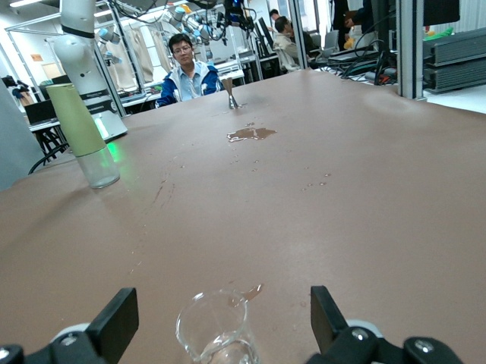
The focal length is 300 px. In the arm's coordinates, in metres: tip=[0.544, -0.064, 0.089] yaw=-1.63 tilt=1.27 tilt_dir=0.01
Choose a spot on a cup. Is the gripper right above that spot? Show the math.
Cup: at (216, 334)
Going straight down, the gripper lands: below the image
Offset right in the image ≈ -0.036 m
Offset up in the image ≈ 0.052 m
Image right, in the arm's axes = (cos(yaw), sin(yaw)) = (cos(-1.63), sin(-1.63)) = (-0.059, -0.998)
Image up, in the arm's axes = (-sin(yaw), cos(yaw)) = (0.998, -0.059)
Move = offset right × image right + offset up × image up = -0.036 × (-0.059, -0.998) + 0.052 × (0.998, -0.059) = (0.054, 0.033) m
New position = tip + move = (0.544, -0.064) + (0.054, 0.033) = (0.598, -0.031) m
Length of the move = √(0.054² + 0.033²) = 0.063 m
Lined up (within 0.02 m)? 0.063 ≥ 0.02, so no
